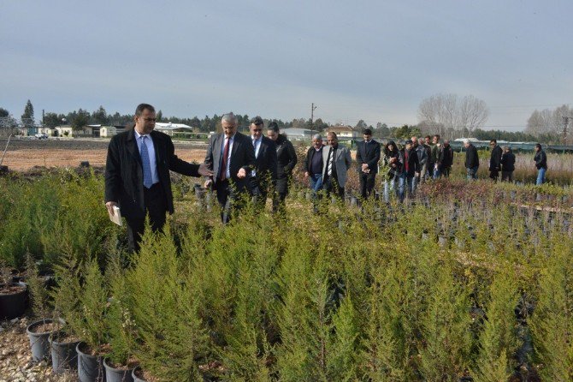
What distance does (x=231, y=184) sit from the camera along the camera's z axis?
4715 mm

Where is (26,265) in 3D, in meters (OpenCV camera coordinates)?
(-2.28, 0.65, 4.38)

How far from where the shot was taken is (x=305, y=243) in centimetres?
343

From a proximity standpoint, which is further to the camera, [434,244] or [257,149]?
[257,149]

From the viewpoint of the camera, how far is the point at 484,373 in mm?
2059

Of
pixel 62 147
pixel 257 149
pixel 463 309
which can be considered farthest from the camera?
pixel 62 147

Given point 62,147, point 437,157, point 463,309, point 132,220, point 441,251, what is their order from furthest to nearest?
point 62,147, point 437,157, point 132,220, point 441,251, point 463,309

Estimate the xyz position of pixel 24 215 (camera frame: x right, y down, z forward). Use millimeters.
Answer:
(-2559, 238, 4891)

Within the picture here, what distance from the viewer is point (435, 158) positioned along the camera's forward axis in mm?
13188

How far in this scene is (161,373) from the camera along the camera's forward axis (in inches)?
95.6

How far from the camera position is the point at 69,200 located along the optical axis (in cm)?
548

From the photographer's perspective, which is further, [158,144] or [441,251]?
[158,144]

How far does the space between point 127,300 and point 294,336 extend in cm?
116

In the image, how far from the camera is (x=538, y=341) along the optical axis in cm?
245

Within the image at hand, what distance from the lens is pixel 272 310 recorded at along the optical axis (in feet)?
9.05

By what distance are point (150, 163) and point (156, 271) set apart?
127cm

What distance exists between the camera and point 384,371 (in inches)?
86.0

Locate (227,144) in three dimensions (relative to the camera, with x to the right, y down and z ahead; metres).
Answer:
(-0.61, -0.48, 5.20)

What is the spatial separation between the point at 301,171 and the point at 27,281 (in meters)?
9.34

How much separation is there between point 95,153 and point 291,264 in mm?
31074

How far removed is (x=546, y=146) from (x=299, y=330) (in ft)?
113

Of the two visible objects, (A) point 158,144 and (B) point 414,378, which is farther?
(A) point 158,144

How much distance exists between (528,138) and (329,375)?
256 ft
